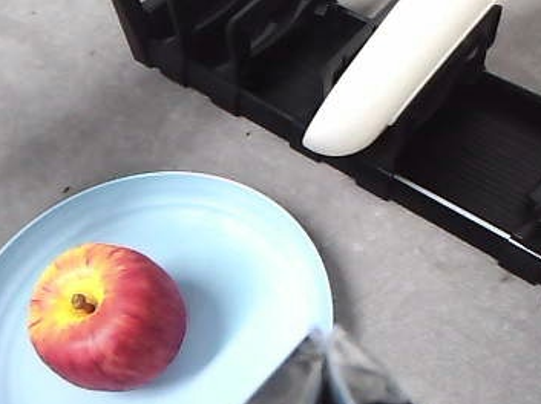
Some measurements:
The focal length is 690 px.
Input: Hey, how wide's the apple at (108, 316)? Answer in a sentence.
Output: It's about 75 mm across.
Input: How far is the apple at (108, 316) from where the picture was taken? Answer in a sentence.
Output: I'd say 319 mm.
